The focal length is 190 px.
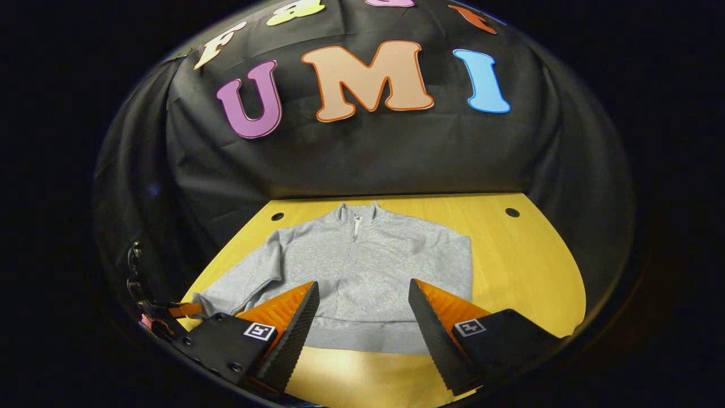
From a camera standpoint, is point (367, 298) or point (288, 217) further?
point (288, 217)

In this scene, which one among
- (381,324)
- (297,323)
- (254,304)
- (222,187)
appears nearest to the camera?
(297,323)

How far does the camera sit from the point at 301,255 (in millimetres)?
478

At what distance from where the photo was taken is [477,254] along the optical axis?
37.4cm

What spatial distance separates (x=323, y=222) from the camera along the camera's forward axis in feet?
1.94

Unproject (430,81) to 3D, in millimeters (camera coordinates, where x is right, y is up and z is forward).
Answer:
(212, 451, 408)

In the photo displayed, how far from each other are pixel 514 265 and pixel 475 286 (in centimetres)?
13.6

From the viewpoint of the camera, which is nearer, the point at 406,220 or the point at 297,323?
the point at 297,323

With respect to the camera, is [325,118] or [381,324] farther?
[325,118]

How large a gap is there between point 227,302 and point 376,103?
0.76m

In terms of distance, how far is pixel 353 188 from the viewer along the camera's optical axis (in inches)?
26.47

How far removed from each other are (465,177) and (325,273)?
57.8 cm

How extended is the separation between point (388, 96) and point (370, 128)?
0.452 feet

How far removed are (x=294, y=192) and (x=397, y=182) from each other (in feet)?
1.38

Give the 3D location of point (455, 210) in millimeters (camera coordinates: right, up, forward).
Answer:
(304, -6, 548)

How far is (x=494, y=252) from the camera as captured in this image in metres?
0.37

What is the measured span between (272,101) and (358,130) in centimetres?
32.5

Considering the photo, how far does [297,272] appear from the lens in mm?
422

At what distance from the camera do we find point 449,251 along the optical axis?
0.38m

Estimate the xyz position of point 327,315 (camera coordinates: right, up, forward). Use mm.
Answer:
(-67, -232, 290)

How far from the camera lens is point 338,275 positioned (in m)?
0.40

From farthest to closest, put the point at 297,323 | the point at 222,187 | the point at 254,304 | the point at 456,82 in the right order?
the point at 222,187 → the point at 456,82 → the point at 254,304 → the point at 297,323

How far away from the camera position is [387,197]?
2.230 feet
